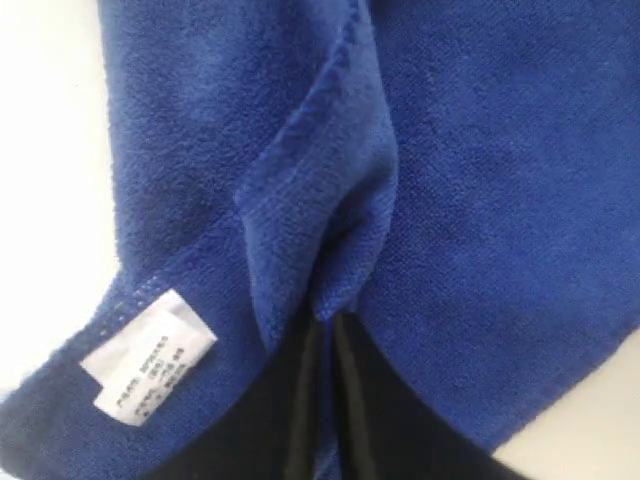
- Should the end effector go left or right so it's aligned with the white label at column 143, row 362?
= left
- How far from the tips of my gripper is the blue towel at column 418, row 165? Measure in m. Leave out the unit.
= 0.053
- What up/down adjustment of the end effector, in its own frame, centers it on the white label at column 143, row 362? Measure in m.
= 0.007 down
